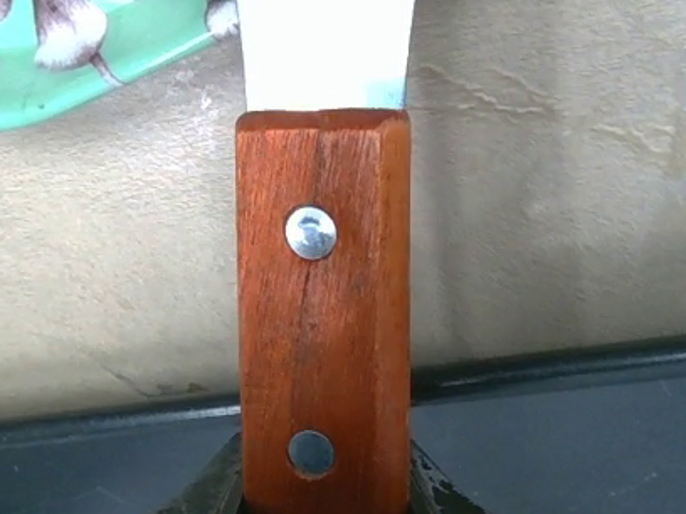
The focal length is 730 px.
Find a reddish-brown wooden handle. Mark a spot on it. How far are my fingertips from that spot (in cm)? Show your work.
Where the fingertips would meet: pixel (330, 458), depth ≈ 14.8 cm
Reddish-brown wooden handle: pixel (323, 309), depth ≈ 10.3 cm
Ahead = object depth - fingertip depth = 10.3 - 14.8 = -4.5 cm
Right of the fingertips ≈ 0.0 cm
Down from the fingertips ≈ -2.9 cm
Distance = √(ahead² + right² + down²) = √((-4.5)² + 0.0² + (-2.9)²) = 5.4 cm
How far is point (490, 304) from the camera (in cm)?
15.5
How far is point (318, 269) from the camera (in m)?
0.102
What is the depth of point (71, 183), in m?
0.154
